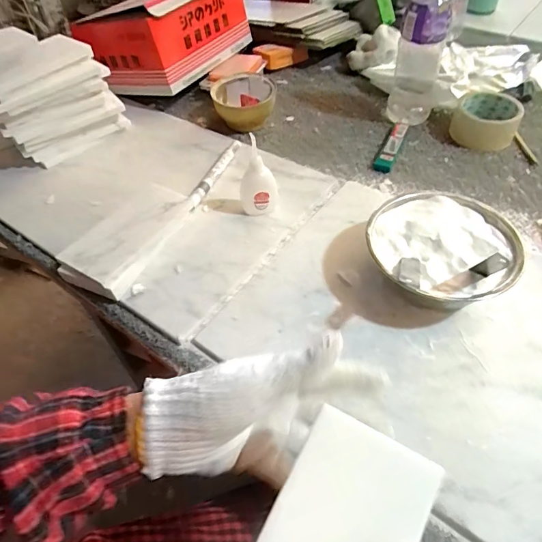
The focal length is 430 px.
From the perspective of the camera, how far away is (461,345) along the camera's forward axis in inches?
15.95

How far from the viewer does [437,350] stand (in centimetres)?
40.5

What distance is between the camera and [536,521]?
1.029 ft

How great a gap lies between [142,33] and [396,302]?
21.43 inches

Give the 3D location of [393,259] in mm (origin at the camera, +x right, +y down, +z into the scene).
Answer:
(120, -11, 421)

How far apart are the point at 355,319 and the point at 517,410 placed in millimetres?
159

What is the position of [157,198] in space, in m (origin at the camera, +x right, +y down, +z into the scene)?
(-0.140, -0.089, 0.527)

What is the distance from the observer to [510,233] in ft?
1.410

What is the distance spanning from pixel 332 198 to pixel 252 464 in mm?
357

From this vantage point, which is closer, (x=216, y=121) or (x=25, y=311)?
(x=216, y=121)

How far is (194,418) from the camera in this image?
0.820 feet

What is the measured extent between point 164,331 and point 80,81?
1.262 feet

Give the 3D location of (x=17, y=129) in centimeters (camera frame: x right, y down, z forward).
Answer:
(-34.0, -19.0, 57.4)

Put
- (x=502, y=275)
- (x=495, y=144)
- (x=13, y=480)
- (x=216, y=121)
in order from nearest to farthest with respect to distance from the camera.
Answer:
(x=13, y=480) < (x=502, y=275) < (x=495, y=144) < (x=216, y=121)

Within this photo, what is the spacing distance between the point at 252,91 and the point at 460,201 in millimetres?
369

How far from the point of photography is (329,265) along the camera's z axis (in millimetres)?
469

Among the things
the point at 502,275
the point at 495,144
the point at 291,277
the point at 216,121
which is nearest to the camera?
the point at 502,275

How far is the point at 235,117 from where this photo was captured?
633mm

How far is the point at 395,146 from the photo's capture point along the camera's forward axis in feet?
1.993

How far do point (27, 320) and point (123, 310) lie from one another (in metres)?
1.274

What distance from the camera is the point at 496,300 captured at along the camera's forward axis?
17.03 inches

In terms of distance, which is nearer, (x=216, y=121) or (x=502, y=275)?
(x=502, y=275)

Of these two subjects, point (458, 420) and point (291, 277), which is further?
point (291, 277)
